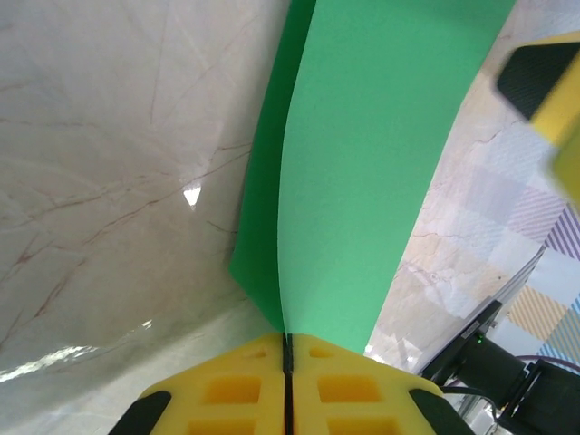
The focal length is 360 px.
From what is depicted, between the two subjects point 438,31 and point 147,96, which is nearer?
point 147,96

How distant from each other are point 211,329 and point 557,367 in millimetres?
427

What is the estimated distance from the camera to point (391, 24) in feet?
0.290

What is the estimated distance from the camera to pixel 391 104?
0.341 ft

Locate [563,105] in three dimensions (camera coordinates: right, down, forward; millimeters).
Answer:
(97, -40, 123)

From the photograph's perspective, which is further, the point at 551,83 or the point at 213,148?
the point at 551,83

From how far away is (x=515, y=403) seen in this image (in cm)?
37.1

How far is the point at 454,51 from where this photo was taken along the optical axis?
0.380 feet

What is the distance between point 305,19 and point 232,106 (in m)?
0.023

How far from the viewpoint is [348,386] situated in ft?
0.234

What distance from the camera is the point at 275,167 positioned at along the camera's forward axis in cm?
8.3

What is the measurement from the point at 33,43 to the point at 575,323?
822mm

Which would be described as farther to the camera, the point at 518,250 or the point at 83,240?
the point at 518,250

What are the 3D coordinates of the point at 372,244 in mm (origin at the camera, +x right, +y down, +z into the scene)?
(32, 9, 129)

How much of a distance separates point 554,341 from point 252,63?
81.8cm

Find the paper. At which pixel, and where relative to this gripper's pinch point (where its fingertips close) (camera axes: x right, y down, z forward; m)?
(362, 163), offset (0.023, -0.052, 0.014)

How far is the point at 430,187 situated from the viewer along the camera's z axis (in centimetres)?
15.5

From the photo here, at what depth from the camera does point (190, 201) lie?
75mm
